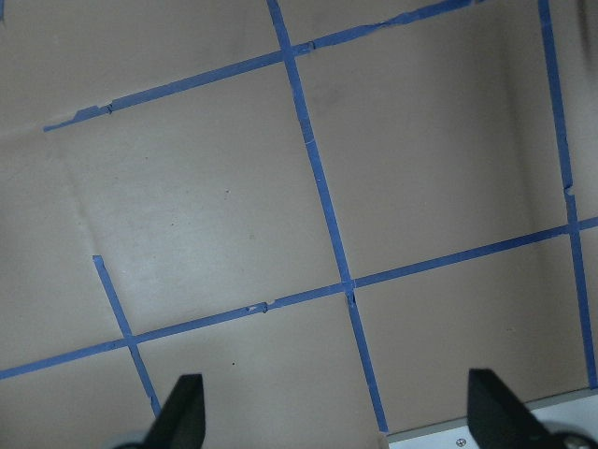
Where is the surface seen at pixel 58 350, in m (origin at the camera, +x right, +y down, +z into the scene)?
(-0.270, 0.140, 0.483)

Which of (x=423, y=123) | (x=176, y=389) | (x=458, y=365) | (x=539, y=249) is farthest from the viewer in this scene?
(x=458, y=365)

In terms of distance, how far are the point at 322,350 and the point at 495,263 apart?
206mm

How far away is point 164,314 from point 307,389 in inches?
7.07

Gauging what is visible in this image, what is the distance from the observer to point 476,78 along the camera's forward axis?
413 millimetres

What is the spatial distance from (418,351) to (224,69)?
0.36 m

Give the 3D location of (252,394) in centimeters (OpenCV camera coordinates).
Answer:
(-5.5, 19.2, 49.3)

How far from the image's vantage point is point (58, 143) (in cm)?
43.1

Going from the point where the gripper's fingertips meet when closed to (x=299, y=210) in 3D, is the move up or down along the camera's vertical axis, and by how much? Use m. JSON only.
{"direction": "up", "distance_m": 0.073}

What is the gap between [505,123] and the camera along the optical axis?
42.2 centimetres

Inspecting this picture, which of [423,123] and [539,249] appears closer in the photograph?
[423,123]

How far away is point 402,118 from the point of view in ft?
1.38

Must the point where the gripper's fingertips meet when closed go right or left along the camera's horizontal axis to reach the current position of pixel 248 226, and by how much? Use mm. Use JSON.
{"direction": "left", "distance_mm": 66}

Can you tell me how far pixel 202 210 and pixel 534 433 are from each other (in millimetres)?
378

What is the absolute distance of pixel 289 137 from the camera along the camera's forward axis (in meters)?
0.43

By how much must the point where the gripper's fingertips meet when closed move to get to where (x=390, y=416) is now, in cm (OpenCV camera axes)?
(9.0, 16.2, 33.8)

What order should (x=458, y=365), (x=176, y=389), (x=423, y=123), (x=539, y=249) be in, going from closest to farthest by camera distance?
(x=176, y=389), (x=423, y=123), (x=539, y=249), (x=458, y=365)

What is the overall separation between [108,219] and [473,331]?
405mm

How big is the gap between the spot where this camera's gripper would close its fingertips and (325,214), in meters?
0.29

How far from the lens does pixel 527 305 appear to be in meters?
0.47

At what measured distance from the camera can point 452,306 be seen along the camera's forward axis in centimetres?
46.6

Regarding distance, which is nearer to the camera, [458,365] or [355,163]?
[355,163]

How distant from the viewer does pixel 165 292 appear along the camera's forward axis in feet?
1.53

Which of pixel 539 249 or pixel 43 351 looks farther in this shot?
pixel 43 351

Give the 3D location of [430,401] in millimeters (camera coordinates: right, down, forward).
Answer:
(147, 201, 492)

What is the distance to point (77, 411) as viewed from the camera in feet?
1.64

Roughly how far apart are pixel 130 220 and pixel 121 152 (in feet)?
0.23
